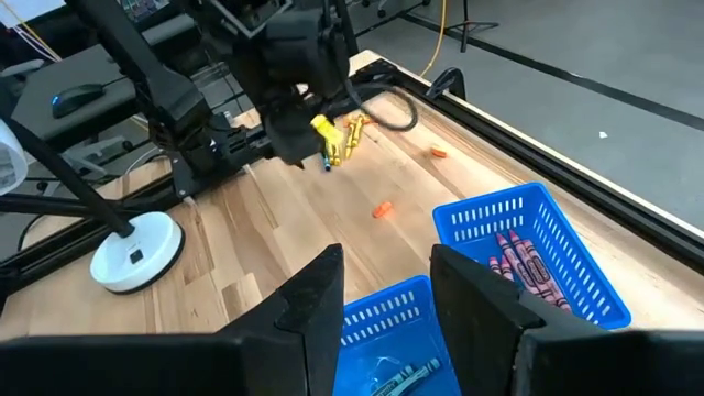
The blue basket at pixel (519, 209): left or right of the hand?
Answer:
Right.
Would the hand remain short of the blue basket at pixel (519, 209) following a 20 inches forward move along its axis? Write 1 for yes and 0 for no.
Answer:
0
